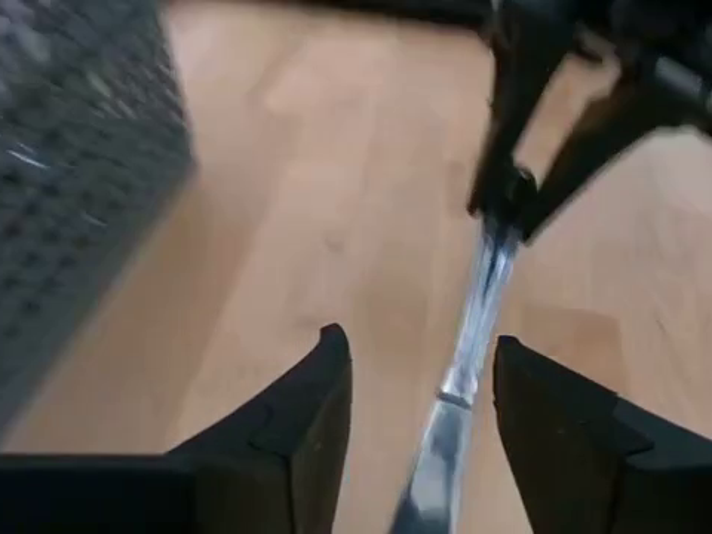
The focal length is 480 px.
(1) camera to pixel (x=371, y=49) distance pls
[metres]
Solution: 0.384
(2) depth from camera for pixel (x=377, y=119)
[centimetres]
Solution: 32.4
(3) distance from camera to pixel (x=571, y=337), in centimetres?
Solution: 22.0
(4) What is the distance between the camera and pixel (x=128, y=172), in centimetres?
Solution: 24.0
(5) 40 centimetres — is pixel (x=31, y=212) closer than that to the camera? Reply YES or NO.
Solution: YES
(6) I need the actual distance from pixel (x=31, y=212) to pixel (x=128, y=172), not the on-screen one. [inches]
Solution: 2.3
